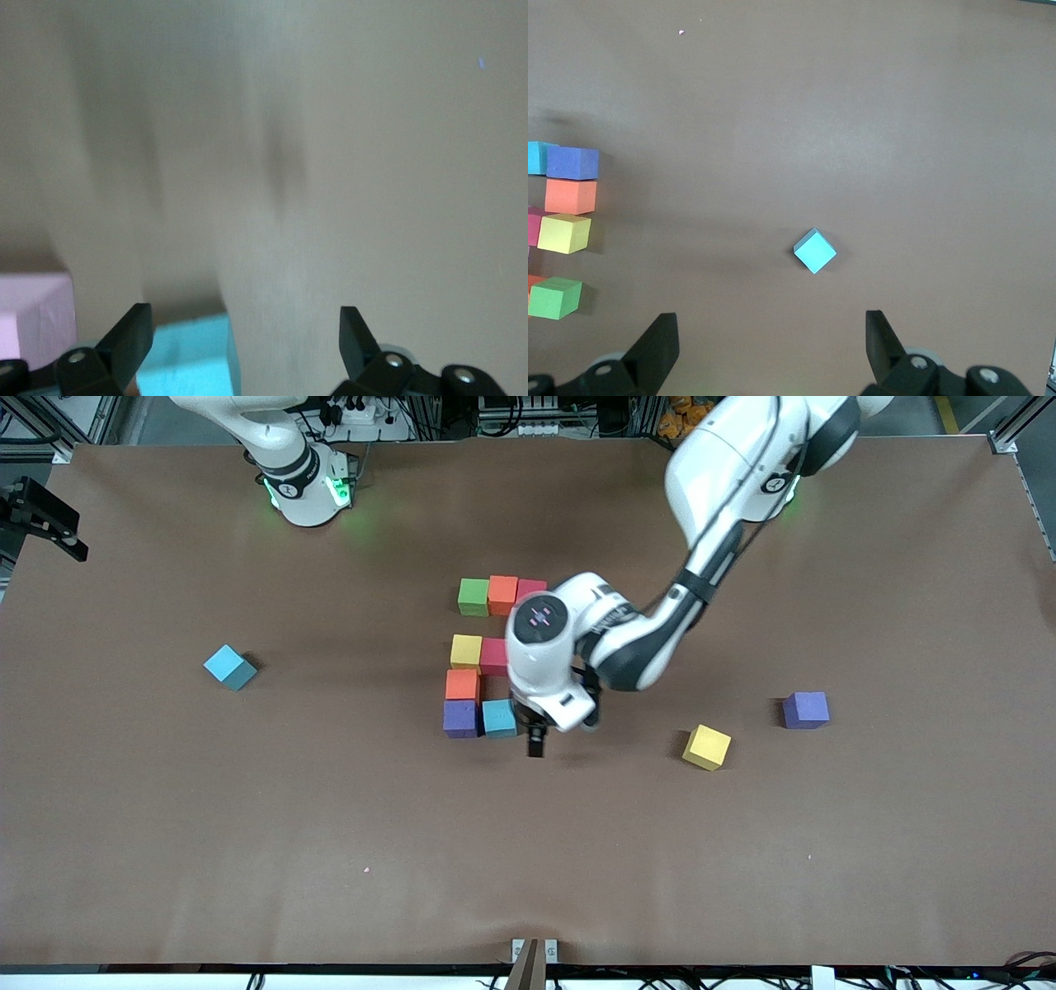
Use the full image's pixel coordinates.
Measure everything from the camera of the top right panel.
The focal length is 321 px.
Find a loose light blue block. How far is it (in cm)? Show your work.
Location: (814, 251)
Edges: (802, 238), (827, 263)
Span in pixels = sqrt((827 - 802)^2 + (263 - 238)^2) = 35 px
Physical span ≈ 6.7 cm
Depth = focal length * physical span / span in pixels = 321 * 6.7 / 35 = 61.4 cm
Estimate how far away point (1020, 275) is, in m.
0.696
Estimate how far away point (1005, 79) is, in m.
0.660
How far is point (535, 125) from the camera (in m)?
0.643
